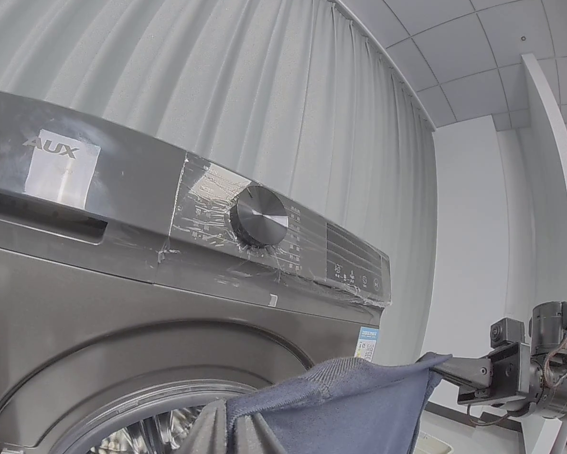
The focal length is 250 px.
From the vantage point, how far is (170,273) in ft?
0.589

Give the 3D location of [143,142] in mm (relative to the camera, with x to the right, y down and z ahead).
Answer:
(-112, -75, 183)

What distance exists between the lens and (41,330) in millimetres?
111

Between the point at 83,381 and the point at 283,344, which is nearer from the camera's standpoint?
the point at 83,381

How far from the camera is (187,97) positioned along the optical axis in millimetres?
806

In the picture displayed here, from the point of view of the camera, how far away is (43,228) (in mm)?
122

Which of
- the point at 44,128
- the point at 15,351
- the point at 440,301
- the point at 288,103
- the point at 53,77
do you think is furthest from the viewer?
the point at 440,301

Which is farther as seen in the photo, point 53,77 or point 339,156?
point 339,156

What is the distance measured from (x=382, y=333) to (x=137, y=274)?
1.739m

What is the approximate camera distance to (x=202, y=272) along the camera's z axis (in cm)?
19.7

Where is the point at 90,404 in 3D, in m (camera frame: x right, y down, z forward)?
(-0.154, 0.143, 0.128)

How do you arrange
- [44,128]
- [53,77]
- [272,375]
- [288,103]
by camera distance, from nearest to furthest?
[44,128] → [272,375] → [53,77] → [288,103]

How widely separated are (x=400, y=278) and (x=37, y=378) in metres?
1.952

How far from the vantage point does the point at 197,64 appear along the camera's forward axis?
84.9cm

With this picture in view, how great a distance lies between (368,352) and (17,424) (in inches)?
18.00

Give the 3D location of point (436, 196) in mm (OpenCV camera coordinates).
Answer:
(1590, -353, 2476)

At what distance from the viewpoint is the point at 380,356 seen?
5.105ft

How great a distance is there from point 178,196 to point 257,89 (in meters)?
1.016

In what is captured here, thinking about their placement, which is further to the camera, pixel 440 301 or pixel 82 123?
pixel 440 301

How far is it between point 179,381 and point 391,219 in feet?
5.623

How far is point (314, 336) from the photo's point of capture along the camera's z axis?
0.283 m

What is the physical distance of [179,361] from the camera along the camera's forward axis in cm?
18.7

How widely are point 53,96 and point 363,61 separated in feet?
6.475
